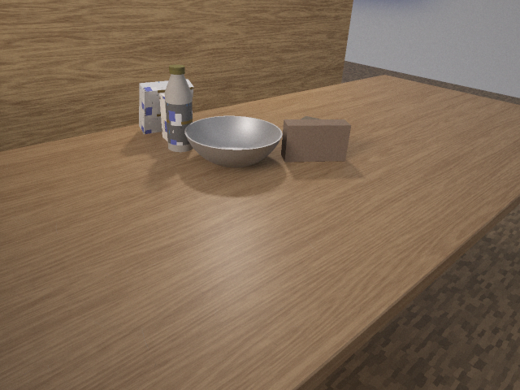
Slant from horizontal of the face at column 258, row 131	58 deg
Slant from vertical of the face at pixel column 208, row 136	39 deg
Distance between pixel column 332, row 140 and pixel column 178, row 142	313mm
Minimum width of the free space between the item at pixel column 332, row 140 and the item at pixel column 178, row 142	187mm
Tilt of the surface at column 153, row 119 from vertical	18 deg
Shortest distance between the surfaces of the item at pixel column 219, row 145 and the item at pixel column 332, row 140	6mm
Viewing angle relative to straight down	61 deg
